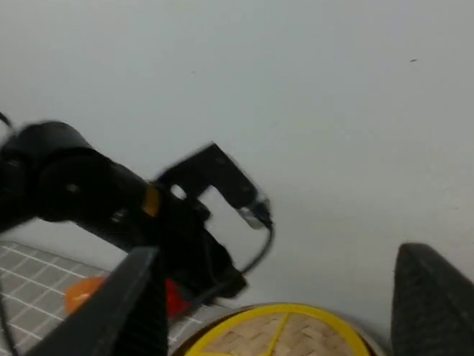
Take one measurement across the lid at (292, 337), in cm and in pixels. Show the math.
Real size ≈ 21.2 cm
Edge pixels: (193, 337), (365, 337)
Size in the image = 365 - 193 = 172 px
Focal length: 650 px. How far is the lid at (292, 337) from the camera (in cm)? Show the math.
Distance from the camera = focal length × real size / size in the image = 650 × 21.2 / 172 = 80.1 cm
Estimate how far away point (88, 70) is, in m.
0.847
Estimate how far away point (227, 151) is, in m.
0.794
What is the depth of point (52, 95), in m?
0.910
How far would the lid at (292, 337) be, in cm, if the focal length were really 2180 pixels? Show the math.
Distance from the camera = focal length × real size / size in the image = 2180 × 21.2 / 172 = 268.7 cm
